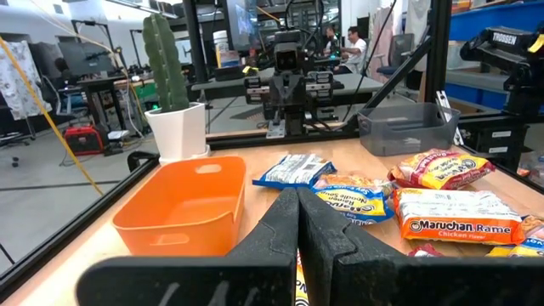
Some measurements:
If this image were shown on a transparent display and viewed from its front, is the blue Maruchan soy sauce packet at (359, 202) to the right or left of the orange packet at (446, 216)?
Answer: Left
Suppose I mirror this picture across its vertical axis. Would the orange bin at (188, 225) then appear on the left or right?
Answer: Right
If a robot asked for the leftmost of the blue Maruchan soy sauce packet at (359, 202) and the orange packet at (446, 216) picked the blue Maruchan soy sauce packet at (359, 202), did it make a mistake?
Answer: No
